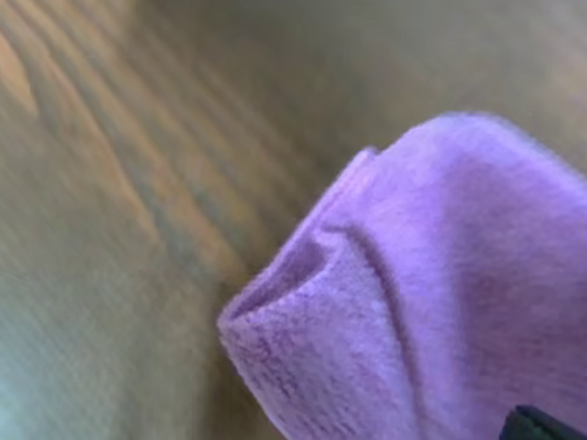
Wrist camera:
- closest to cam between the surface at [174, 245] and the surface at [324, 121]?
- Closer: the surface at [174, 245]
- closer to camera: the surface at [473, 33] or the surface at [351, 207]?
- The surface at [351, 207] is closest.
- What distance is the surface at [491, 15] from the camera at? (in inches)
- The surface at [491, 15] sits about 10.5in away.
